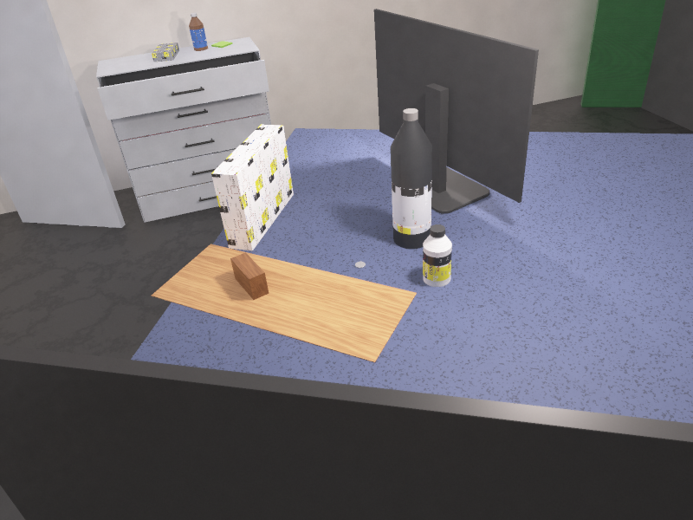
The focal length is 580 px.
What distance separates the point at <266, 208> from the camera? [m] No need to be exact. Leave out the unit.
Answer:
1.4
Please compare the monitor seen at <458, 104> and the bottle seen at <437, 257> and say which is nearer to the camera.
Answer:
bottle
What depth would a depth sensor at the camera report for the box seen at <253, 186>? [m] No need to be exact. Leave out the unit.
Answer:
1.3
